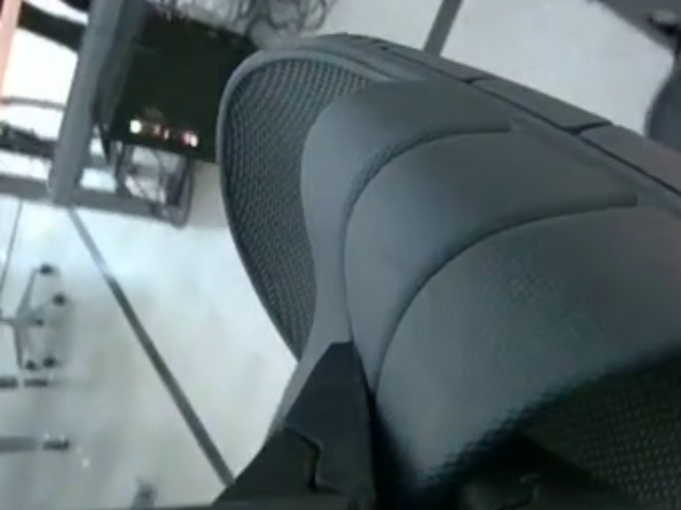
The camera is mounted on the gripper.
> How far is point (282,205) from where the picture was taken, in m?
0.167 metres
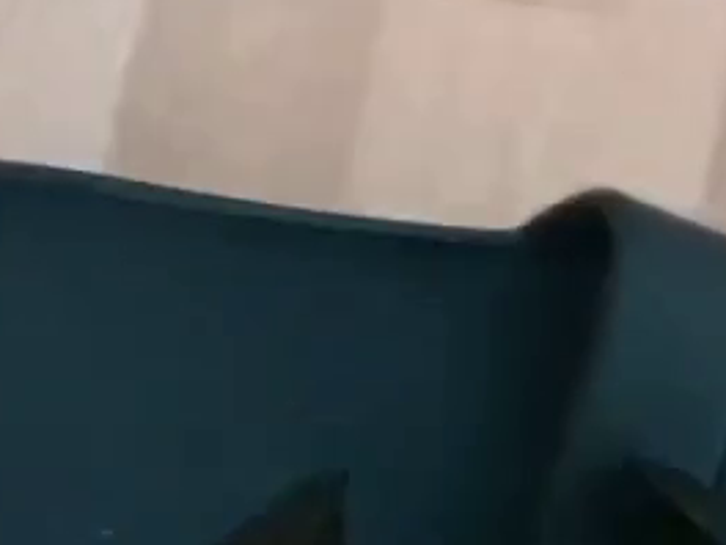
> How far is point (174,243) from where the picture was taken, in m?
0.149 metres
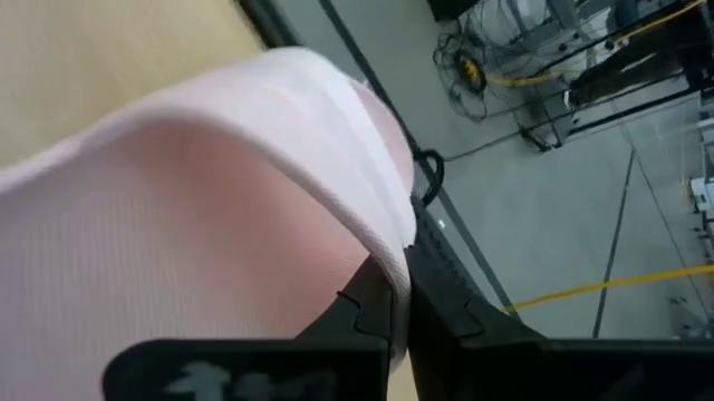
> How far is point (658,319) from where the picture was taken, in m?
3.527 metres
